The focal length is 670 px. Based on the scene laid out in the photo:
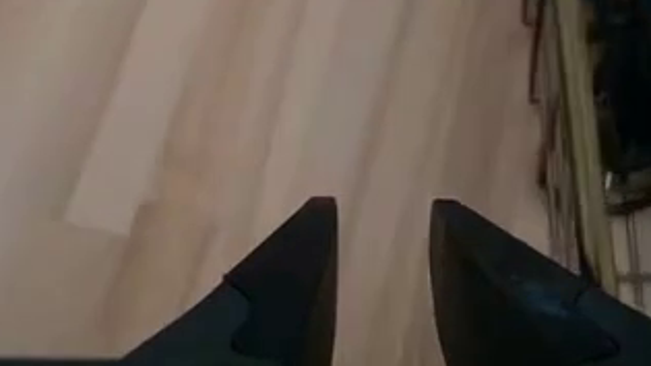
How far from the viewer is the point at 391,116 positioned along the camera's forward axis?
22.5cm

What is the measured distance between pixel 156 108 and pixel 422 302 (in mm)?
109

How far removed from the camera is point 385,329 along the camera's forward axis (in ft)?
0.69

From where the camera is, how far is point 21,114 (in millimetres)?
229

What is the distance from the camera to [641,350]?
0.204 feet

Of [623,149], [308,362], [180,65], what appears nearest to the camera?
[308,362]

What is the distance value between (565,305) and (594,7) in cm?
18.3

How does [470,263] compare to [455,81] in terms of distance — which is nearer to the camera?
[470,263]

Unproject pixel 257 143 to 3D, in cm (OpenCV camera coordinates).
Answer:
(-2.3, -1.3, 22.5)

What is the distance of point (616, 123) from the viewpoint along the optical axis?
0.697ft

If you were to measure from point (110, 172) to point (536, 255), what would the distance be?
0.17m

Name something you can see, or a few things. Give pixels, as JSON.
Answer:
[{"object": "basket", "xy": [565, 11]}]

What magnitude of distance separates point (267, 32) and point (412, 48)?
5.1cm

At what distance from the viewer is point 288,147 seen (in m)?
0.22

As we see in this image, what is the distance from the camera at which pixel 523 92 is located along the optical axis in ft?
0.74

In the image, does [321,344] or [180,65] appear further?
[180,65]

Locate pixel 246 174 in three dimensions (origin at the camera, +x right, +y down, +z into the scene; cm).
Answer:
(-2.6, -0.3, 22.2)

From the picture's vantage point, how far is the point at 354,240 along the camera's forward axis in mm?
217
